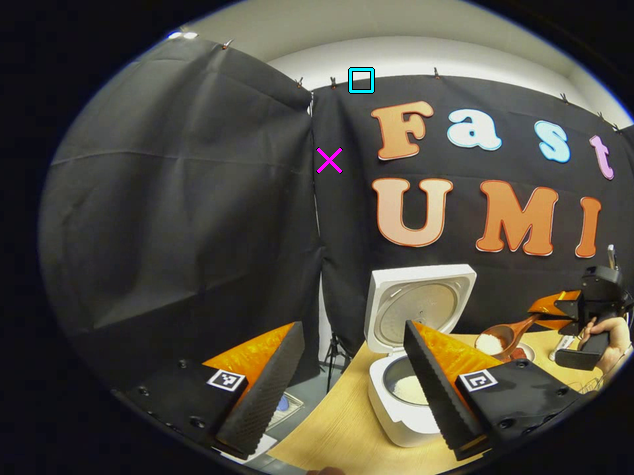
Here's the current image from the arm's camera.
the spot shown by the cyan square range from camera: 82.7 centimetres
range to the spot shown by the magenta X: 93.8 centimetres
